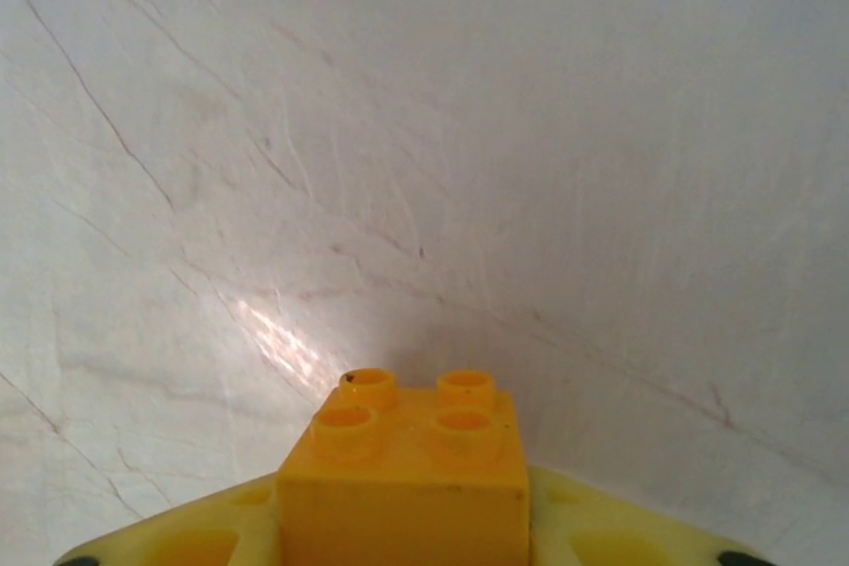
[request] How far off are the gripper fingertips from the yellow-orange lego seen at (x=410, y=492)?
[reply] 2.7 centimeters
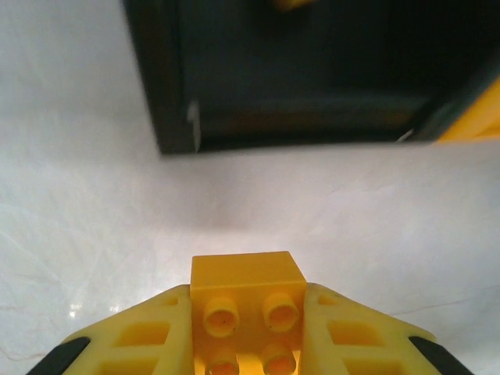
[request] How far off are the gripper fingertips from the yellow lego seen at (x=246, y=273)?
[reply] 1.4 centimeters
